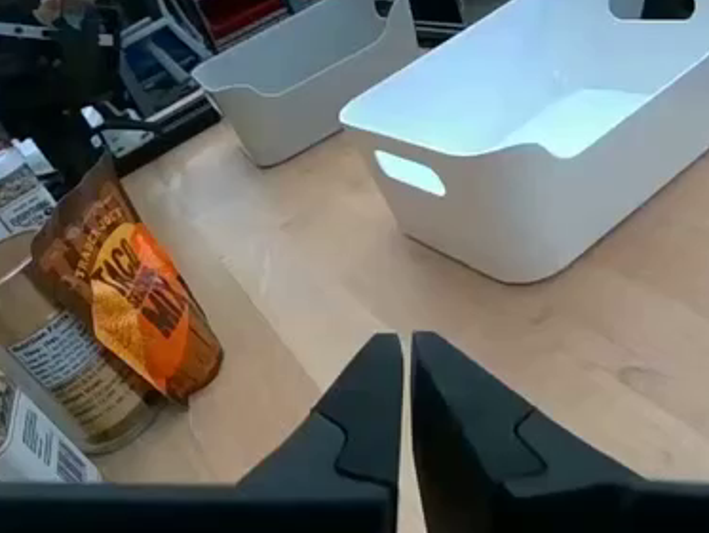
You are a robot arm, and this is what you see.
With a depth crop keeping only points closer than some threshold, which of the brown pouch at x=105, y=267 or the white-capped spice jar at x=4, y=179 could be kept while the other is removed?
the brown pouch
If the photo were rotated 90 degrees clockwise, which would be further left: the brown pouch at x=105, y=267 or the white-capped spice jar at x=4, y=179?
the brown pouch
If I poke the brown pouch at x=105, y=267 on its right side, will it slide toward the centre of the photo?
no
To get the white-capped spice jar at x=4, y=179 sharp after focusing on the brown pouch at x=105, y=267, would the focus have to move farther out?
yes
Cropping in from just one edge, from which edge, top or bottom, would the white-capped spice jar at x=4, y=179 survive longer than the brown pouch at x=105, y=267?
bottom
